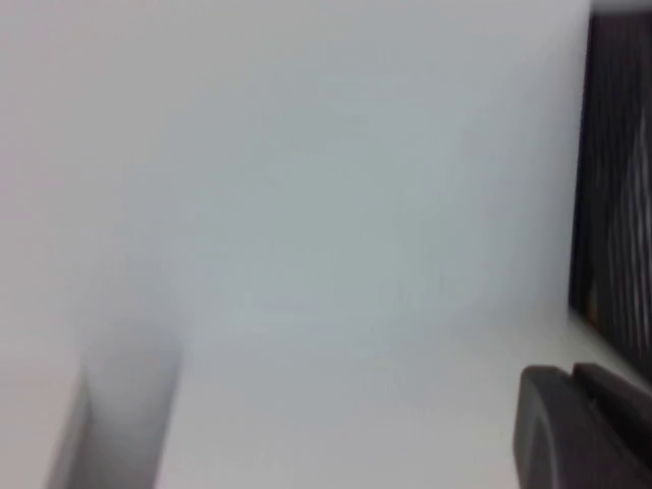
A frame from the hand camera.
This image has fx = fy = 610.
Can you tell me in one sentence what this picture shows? It is a blurry close view of a plain, pale surface or surfaces, with a grey shape at the lower left, a dark object along the right edge and a dark rounded shape at the lower right.
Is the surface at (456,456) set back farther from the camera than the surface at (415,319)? no
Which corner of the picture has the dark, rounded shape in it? The bottom right corner
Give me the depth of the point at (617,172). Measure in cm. The camera is separated from the point at (617,172) by 51.7 centimeters.
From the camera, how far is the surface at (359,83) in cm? The surface at (359,83) has a depth from the camera of 54.4 centimeters.
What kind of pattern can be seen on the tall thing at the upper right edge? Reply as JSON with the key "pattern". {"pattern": "fine stripes"}
